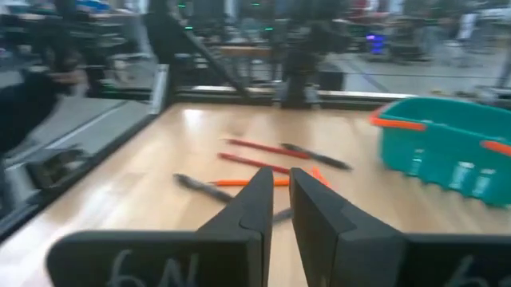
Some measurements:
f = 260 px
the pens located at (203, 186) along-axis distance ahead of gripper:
0.245 metres.
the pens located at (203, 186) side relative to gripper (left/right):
Left.
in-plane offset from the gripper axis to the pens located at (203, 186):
0.089 metres to the left, 0.142 metres down.
